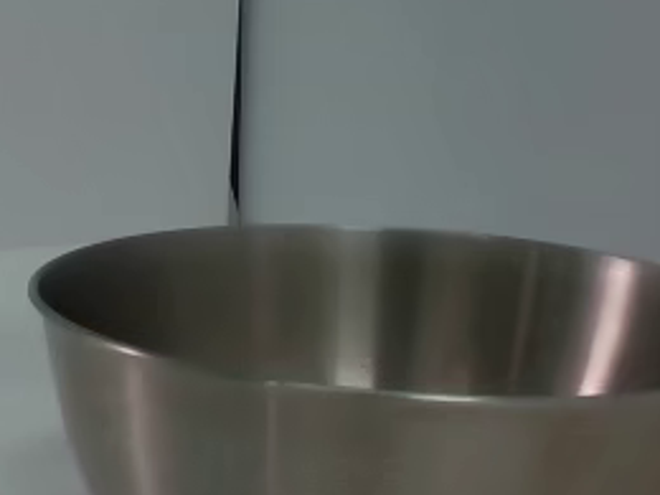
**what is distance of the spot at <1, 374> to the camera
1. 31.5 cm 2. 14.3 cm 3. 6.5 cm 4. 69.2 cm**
4

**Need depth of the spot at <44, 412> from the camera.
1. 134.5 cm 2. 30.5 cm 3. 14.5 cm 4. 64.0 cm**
4

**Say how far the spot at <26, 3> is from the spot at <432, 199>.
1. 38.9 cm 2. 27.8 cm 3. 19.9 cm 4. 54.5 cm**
2

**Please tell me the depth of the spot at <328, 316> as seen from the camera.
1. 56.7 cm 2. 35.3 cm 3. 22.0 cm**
1

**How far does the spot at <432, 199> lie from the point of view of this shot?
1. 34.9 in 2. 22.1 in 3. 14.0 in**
1

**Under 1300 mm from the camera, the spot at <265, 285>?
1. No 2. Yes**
2

